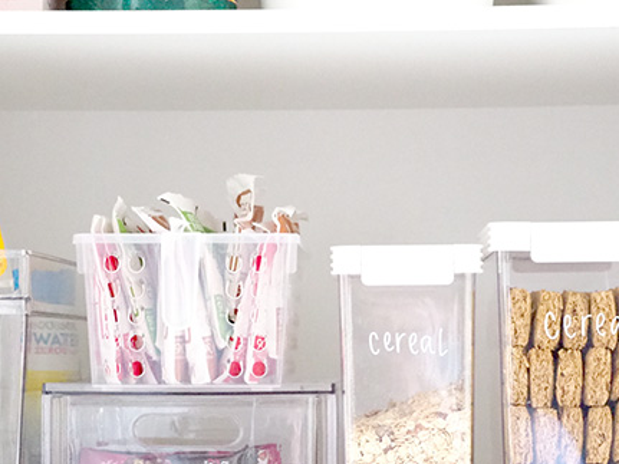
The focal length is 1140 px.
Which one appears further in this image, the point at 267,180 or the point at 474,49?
the point at 267,180

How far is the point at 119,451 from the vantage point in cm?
102

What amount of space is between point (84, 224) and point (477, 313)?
0.53m

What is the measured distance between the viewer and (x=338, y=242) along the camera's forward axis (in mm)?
1345

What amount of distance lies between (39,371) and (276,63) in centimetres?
38

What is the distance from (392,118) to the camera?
137 cm

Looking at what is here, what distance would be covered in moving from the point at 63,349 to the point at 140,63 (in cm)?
30

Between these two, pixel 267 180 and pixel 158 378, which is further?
pixel 267 180

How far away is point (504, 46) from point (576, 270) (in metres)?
0.22

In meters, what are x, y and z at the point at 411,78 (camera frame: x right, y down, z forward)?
(0.11, -0.16, 1.20)

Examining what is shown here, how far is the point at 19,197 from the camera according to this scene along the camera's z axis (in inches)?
53.4

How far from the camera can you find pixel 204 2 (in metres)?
1.06

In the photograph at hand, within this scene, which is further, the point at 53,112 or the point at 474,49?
the point at 53,112

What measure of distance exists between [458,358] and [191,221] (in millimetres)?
273

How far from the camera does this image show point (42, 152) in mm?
1363

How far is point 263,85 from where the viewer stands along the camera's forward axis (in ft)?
4.03

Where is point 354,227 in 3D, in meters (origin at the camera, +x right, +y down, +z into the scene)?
(0.05, 0.00, 1.35)

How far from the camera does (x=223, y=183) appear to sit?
4.45ft

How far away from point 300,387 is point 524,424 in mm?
200

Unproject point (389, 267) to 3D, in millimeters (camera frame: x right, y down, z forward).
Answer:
(71, 32, 1001)

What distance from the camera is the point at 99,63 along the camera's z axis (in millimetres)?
1136
